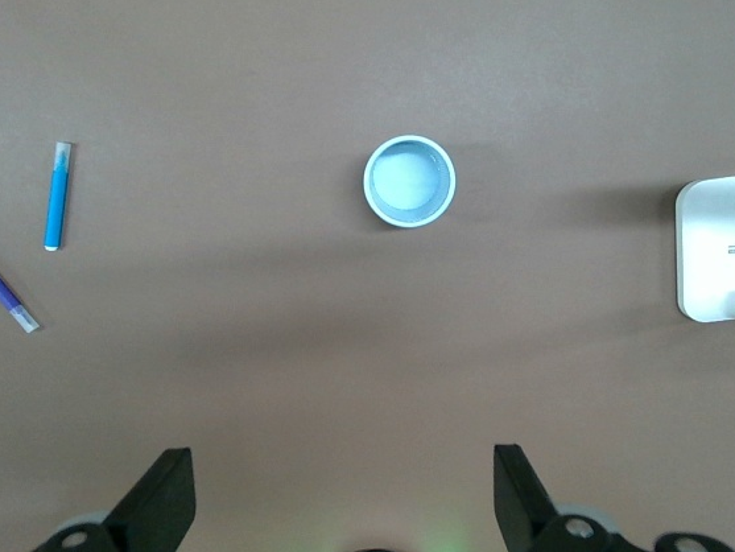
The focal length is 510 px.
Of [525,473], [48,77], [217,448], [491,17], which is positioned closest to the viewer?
[525,473]

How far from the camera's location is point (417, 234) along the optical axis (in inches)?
24.01

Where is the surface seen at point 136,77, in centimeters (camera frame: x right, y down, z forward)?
(-26.7, -23.0, 58.8)

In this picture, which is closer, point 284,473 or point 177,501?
point 177,501

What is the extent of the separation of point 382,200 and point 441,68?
161mm

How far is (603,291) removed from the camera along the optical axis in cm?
61.1

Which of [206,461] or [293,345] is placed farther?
[206,461]

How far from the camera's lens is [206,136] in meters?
0.599

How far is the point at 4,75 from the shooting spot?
1.958 ft

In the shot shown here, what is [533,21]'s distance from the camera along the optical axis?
55.0 cm

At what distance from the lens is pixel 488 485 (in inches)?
26.72

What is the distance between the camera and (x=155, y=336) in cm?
65.9

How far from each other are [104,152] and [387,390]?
45.1cm

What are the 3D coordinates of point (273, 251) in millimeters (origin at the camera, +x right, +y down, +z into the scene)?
(-114, -30, 625)

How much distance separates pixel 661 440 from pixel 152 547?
27.41 inches

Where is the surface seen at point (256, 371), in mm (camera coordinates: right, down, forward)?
(-142, 123, 662)

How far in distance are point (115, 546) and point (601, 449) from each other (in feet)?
2.220

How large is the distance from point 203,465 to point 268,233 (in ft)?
1.096

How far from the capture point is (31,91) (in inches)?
23.59

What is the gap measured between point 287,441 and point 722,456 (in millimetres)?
568

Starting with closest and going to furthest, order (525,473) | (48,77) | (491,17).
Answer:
(525,473)
(491,17)
(48,77)

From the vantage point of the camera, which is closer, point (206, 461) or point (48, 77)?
point (48, 77)

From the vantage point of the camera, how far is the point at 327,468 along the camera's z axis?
0.687m
